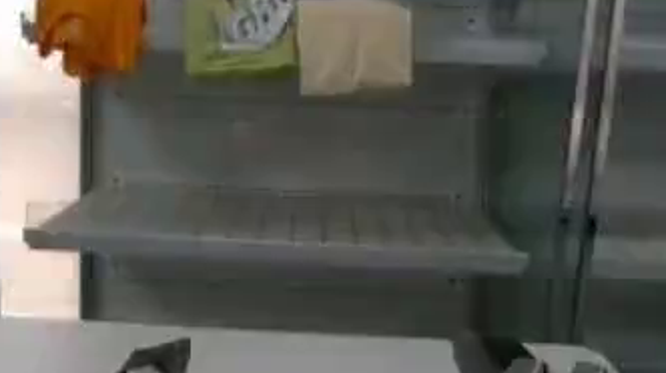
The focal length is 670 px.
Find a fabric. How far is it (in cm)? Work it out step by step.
Location: (354, 29)
Edges: (299, 46), (412, 46)
Size in pixels = 412 - 299 = 113 px
Real size ≈ 18.7 cm
Distance from the camera = focal length * real size / size in pixels = 670 * 18.7 / 113 = 110.9 cm
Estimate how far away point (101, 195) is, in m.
1.43
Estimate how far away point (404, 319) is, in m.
1.55
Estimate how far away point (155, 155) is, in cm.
153.4
